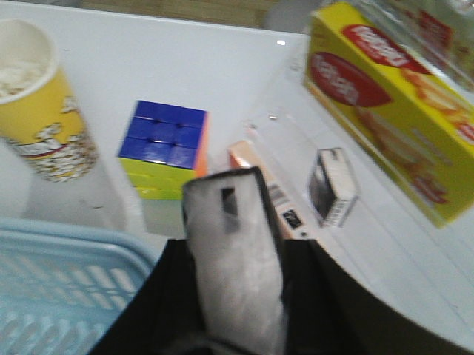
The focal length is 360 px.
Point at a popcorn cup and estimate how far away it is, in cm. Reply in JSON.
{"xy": [37, 103], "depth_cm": 35.8}
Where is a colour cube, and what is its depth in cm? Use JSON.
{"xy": [167, 148], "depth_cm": 41.6}
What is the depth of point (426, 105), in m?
0.277
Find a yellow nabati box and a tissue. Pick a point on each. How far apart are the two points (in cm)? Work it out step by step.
Yellow nabati box: at (392, 97), depth ≈ 29.6 cm
Tissue: at (231, 214), depth ≈ 10.1 cm
Difference across the image ≈ 14.6 cm
Depth difference = 29.6 - 10.1 = 19.5 cm
Straight-line distance = sqrt(difference across the image^2 + depth difference^2) = sqrt(14.6^2 + 19.5^2) = 24.4 cm
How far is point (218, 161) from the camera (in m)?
0.513
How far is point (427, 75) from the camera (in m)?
0.292
